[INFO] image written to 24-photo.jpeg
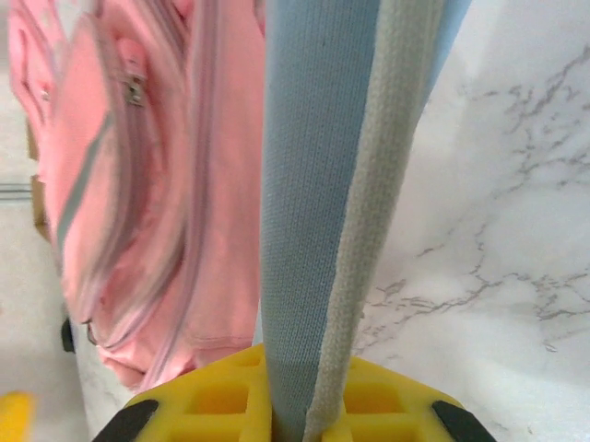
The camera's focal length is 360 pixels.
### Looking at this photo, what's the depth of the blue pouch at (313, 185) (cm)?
Roughly 5.1 centimeters from the viewpoint.

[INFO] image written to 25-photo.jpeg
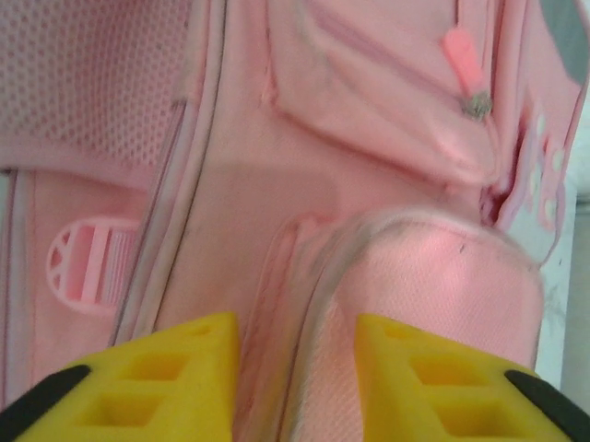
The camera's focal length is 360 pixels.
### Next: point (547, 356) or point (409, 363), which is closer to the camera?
Point (409, 363) is nearer.

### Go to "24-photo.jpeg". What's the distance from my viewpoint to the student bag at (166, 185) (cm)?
I'd say 18.8 centimeters.

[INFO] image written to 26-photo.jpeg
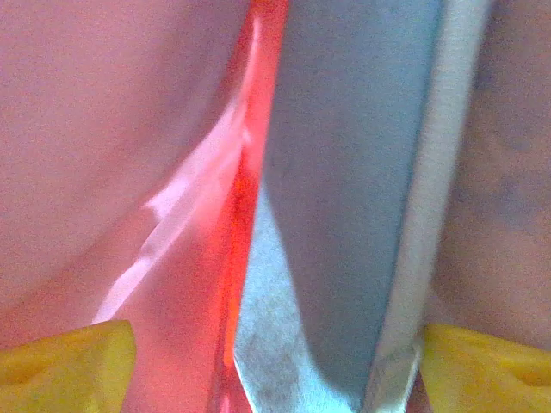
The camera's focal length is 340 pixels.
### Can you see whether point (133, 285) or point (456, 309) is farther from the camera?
Point (133, 285) is farther.

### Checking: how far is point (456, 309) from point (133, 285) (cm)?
It's about 11.5 centimeters.

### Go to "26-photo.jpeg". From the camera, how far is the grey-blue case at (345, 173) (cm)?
That's 9.1 centimeters.

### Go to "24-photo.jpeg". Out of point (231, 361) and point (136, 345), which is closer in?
Point (231, 361), by the look of it.

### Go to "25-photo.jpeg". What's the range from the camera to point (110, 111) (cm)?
Maybe 10.6 centimeters.

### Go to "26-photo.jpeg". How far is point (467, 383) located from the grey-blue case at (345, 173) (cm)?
Straight line: 5.5 centimeters.

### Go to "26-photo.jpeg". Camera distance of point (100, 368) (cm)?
Maybe 7.7 centimeters.

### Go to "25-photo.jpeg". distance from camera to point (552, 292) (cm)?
54.7 centimeters, roughly.

